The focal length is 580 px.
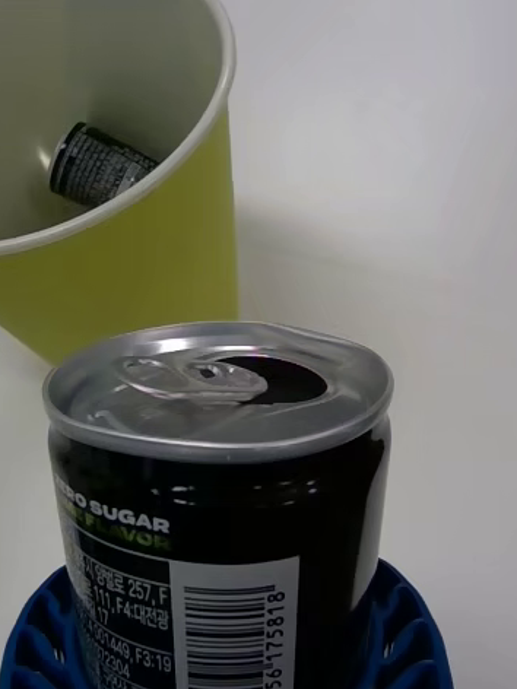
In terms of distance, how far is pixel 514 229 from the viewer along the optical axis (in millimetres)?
476

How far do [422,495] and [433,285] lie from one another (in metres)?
0.167

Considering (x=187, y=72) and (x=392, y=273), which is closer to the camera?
(x=187, y=72)

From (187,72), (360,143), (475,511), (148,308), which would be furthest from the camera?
(360,143)

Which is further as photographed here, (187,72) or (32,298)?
(187,72)

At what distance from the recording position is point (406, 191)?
19.83 inches

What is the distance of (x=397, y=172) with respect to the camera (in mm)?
514

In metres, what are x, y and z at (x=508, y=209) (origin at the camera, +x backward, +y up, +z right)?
(-0.485, 0.110, 0.203)

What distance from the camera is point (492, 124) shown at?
528mm

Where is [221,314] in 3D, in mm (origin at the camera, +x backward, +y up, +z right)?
(-388, 20, -25)

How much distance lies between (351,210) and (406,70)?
17.6cm

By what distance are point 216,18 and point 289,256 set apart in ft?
0.747

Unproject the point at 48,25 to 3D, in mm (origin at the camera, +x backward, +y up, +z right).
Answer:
(-347, 194, -127)

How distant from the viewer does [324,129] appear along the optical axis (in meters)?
0.546

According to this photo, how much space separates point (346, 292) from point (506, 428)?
153 millimetres

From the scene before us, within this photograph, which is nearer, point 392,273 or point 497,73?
point 392,273

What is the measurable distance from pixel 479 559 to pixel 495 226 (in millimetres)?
263

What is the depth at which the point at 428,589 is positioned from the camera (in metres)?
0.354

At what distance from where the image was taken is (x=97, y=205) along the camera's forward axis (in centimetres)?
38.9

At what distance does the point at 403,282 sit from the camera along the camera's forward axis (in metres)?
0.462

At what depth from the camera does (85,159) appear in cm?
37.8

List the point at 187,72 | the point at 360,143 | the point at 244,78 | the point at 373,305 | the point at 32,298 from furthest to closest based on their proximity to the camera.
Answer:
the point at 244,78
the point at 360,143
the point at 373,305
the point at 187,72
the point at 32,298

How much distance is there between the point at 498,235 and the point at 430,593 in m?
0.282
